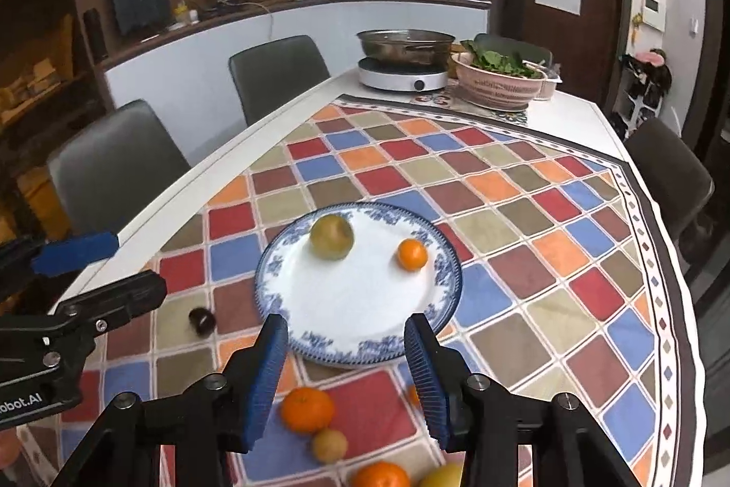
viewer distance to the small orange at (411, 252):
32.7 centimetres
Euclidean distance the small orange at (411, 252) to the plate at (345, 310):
9.1 centimetres
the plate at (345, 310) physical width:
21.4 centimetres
